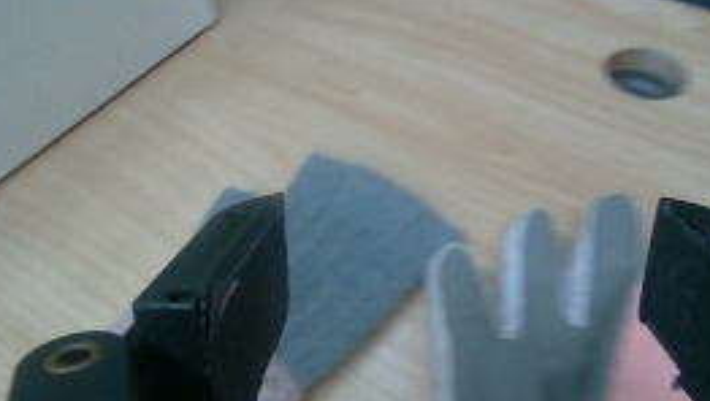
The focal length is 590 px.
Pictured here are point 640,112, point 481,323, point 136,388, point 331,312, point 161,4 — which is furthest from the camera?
point 161,4

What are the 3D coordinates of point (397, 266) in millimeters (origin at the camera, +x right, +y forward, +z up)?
(19, 257, -29)

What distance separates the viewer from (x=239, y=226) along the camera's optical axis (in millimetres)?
91

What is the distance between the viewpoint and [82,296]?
27.5cm

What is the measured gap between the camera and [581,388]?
0.191 m

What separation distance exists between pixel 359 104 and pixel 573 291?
17.2cm

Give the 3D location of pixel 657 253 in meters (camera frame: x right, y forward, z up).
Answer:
(0.051, 0.094, -0.009)

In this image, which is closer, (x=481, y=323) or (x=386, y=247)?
(x=481, y=323)

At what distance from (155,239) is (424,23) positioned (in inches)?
8.62

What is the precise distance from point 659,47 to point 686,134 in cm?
7.8

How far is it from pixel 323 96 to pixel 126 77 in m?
0.118

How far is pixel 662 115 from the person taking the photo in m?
0.318

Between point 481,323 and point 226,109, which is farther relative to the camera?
point 226,109

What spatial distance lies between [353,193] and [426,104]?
84 mm

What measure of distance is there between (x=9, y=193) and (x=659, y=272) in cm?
32.1

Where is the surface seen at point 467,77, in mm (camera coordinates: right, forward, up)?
(68, 351, 74)

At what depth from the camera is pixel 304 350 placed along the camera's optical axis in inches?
9.33

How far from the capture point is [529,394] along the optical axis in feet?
0.632

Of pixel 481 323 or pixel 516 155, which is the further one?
pixel 516 155

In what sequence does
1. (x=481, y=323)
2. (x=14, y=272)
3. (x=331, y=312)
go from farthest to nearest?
1. (x=14, y=272)
2. (x=331, y=312)
3. (x=481, y=323)

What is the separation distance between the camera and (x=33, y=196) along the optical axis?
12.48 inches

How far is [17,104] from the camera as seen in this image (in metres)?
0.314

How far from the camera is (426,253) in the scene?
260mm
